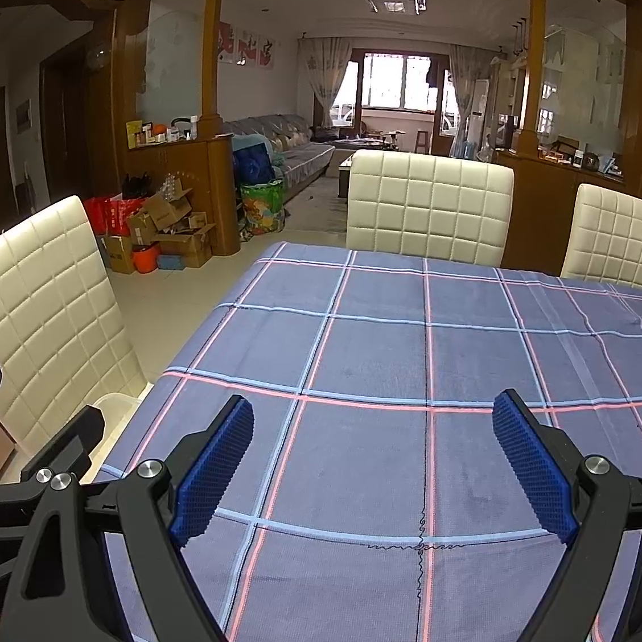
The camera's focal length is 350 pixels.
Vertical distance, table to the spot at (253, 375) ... 0.000 m.
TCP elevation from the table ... 0.210 m.
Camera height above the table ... 0.310 m.
